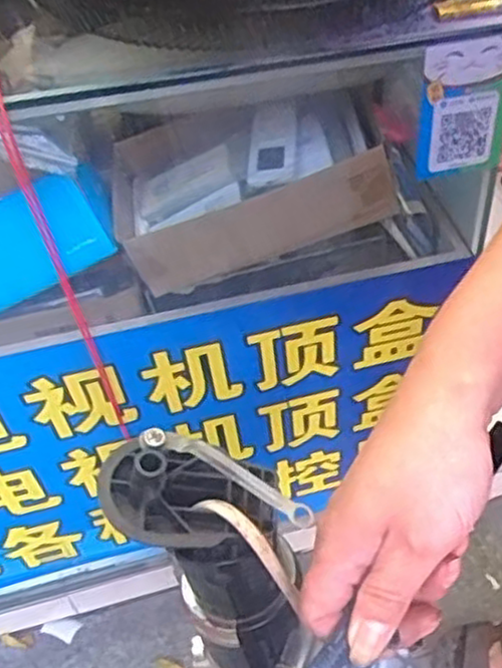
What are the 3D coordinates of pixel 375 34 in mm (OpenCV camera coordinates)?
(120, -276, 696)

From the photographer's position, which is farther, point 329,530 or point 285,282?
point 285,282

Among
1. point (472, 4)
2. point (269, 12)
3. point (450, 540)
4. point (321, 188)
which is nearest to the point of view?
point (450, 540)

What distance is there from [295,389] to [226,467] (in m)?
0.691

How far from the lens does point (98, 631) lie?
1361 millimetres

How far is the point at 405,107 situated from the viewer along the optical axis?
1137mm

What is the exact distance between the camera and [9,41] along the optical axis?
1013mm

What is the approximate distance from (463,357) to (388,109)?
90.9 centimetres

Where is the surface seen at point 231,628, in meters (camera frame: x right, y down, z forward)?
(-0.011, 0.172, 0.410)

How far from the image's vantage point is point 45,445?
101.9 centimetres

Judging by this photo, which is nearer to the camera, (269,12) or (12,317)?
(269,12)

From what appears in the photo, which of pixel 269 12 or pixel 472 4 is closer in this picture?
pixel 269 12

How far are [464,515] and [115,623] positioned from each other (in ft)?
3.945

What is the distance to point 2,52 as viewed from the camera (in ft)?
3.379

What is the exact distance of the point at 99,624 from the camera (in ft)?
4.493

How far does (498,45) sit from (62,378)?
2.050 feet

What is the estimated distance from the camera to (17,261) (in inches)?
33.31

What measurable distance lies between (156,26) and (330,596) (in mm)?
527

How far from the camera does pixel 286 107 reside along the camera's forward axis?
89.6 cm

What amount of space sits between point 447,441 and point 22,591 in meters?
1.150

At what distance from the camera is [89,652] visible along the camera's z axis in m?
1.334

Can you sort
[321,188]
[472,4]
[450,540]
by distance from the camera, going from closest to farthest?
1. [450,540]
2. [472,4]
3. [321,188]

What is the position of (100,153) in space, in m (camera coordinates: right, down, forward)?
(-0.178, -0.216, 0.944)
